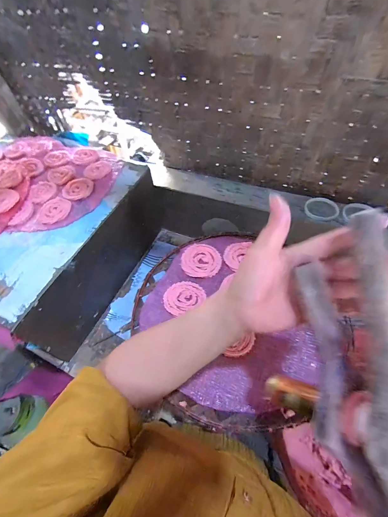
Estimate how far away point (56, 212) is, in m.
0.620
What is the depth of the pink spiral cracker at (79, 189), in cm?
65.9
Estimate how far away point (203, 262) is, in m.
0.524
